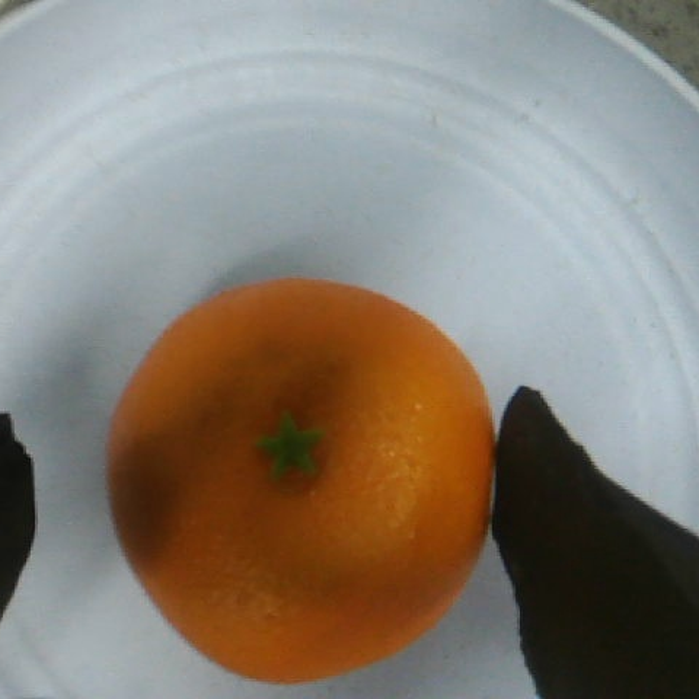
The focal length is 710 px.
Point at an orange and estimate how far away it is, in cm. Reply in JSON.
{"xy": [300, 444], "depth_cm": 11.1}
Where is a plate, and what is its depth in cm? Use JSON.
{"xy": [491, 163], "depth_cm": 18.0}
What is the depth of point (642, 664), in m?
0.07
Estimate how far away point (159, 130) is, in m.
0.18
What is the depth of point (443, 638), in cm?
15.8
